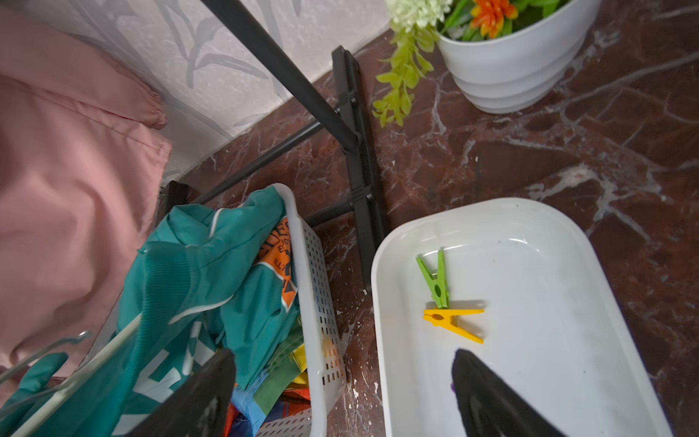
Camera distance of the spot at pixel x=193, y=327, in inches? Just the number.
9.4
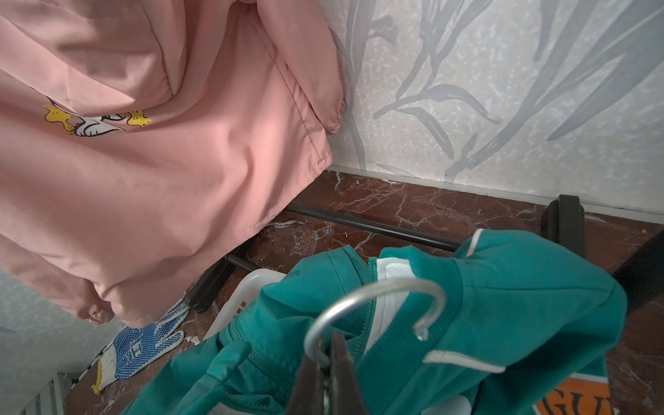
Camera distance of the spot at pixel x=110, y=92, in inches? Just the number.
8.5
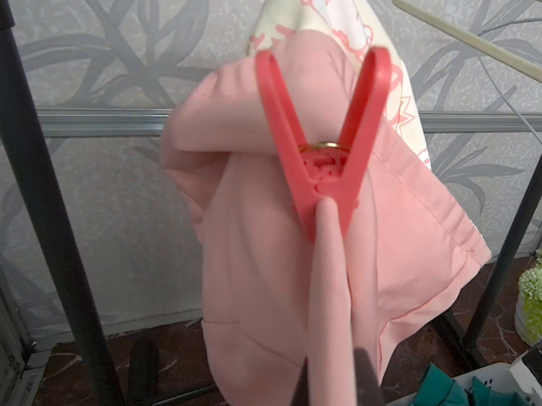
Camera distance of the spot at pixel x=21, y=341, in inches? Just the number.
28.8
